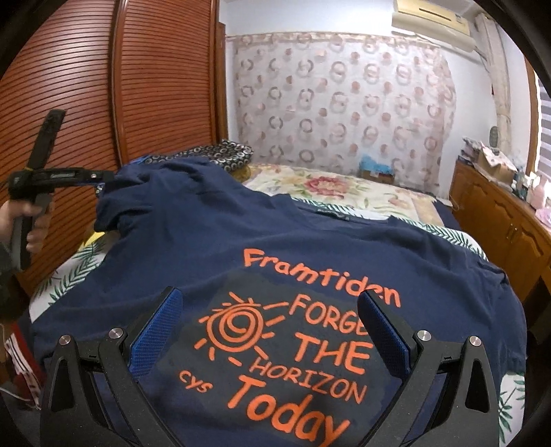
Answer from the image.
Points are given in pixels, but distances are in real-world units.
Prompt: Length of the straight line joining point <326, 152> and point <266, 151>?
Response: 2.1 feet

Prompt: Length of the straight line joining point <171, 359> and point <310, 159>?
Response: 7.0 feet

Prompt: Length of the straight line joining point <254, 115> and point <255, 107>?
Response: 0.3 feet

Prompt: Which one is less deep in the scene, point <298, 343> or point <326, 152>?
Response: Point <298, 343>

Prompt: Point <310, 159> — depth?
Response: 6.7 feet

